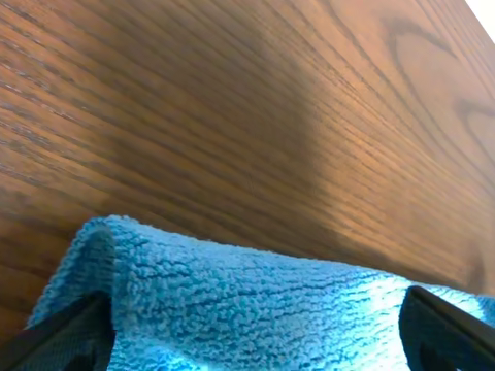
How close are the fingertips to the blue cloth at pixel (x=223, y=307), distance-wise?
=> I estimate 10 millimetres.
